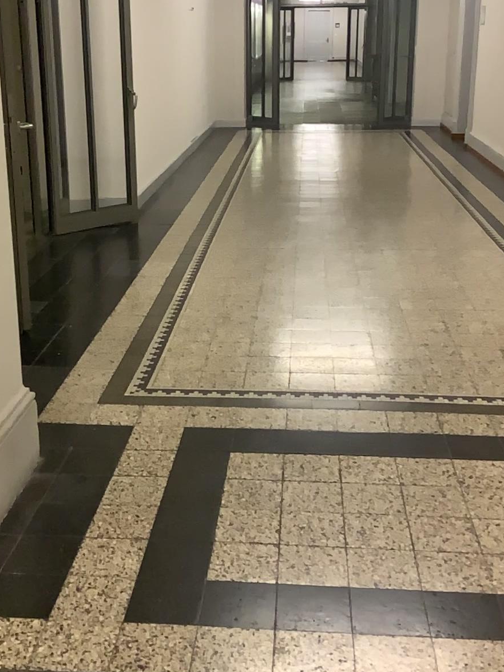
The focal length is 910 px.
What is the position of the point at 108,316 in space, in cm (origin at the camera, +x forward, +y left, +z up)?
(484, 76, 11)

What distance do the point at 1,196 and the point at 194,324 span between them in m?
1.95

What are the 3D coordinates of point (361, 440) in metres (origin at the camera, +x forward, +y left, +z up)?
(3.52, -0.42, -0.40)

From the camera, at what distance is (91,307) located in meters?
4.94

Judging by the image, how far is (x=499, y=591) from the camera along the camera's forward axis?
8.54 feet

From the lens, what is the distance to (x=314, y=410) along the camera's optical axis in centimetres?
377

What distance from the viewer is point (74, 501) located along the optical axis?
306cm

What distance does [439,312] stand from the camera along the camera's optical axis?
491cm

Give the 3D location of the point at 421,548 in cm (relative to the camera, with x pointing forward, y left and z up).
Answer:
(281, -51, -63)

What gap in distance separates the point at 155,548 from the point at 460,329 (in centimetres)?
240

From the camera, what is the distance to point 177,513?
9.85 feet

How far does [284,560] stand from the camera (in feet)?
9.00

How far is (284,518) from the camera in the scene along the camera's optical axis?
9.77 ft

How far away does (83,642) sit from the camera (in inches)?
93.6
